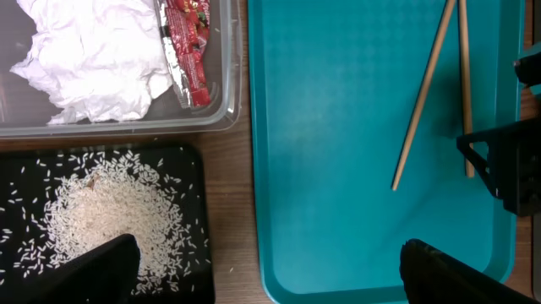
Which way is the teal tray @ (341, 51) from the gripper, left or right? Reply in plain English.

To center on the teal tray, the arm must translate right.

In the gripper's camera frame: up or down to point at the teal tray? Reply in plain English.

To aim directly at the teal tray, the end effector must shift, in its own camera frame, up.

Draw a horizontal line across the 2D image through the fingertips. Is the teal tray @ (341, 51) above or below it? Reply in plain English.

In the 2D image, the teal tray @ (341, 51) is above the fingertips.

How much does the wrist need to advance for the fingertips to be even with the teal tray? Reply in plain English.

The teal tray lies ahead of the gripper tips, along the gripper axis, by 252 millimetres.

